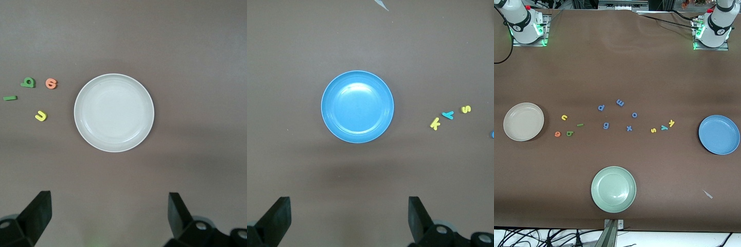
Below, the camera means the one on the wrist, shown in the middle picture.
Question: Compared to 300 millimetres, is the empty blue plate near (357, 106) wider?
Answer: no

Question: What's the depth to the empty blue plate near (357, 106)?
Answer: 56.1 centimetres

